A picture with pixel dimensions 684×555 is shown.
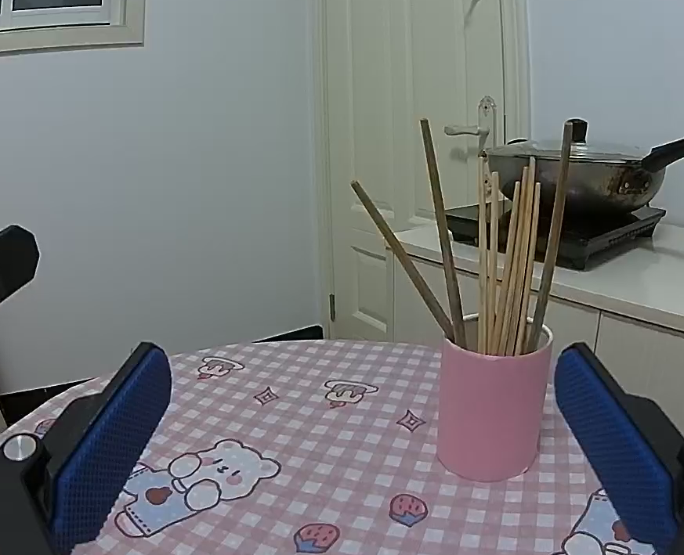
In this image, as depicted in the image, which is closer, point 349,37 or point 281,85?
point 349,37

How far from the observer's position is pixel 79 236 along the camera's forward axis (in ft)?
4.843

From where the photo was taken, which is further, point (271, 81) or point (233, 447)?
point (271, 81)

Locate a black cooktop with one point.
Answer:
[568,229]

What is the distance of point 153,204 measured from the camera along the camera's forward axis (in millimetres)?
1588

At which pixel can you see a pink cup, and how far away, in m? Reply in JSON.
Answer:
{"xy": [491, 409], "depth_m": 0.309}

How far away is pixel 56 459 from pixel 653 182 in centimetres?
75.7

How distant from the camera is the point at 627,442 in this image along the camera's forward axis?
0.078 meters

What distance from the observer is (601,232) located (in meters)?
0.594

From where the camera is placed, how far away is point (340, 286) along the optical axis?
1899 mm

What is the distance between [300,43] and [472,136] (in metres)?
0.895

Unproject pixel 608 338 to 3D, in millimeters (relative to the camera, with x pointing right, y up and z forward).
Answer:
(303, -79, 496)

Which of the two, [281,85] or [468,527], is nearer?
[468,527]

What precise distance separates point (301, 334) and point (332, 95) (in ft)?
3.208

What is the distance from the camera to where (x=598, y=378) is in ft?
0.312

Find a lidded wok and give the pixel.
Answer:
(576, 174)

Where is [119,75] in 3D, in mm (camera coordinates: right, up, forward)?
(-762, 655, 1410)

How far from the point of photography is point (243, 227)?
1790 millimetres

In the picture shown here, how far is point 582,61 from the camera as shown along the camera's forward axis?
0.886m

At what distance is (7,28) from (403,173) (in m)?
1.468
